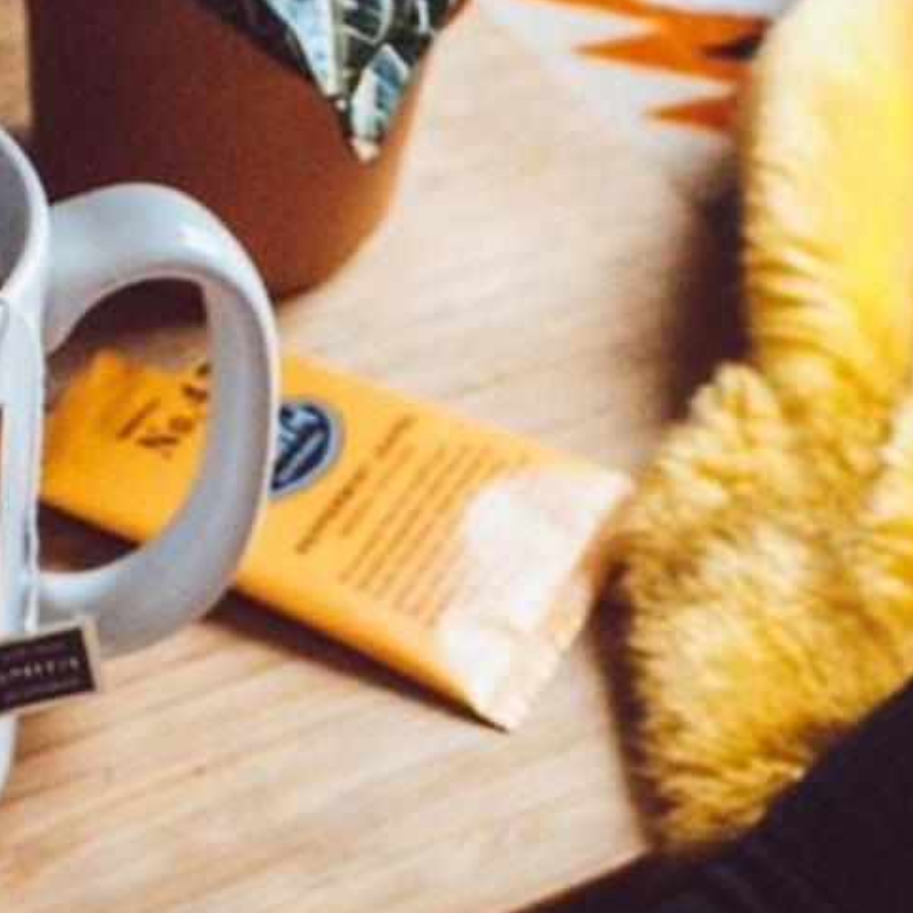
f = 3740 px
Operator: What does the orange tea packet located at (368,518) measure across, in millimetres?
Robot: 49 mm.
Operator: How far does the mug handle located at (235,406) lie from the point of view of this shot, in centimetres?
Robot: 65.0 cm.
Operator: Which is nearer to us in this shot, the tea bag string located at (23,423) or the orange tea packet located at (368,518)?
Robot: The tea bag string.
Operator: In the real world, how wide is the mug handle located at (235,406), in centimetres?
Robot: 4.0 cm.
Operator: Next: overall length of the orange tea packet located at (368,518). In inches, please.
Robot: 4.5 in.
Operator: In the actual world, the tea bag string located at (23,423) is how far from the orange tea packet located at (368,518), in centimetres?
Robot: 13.6 cm.
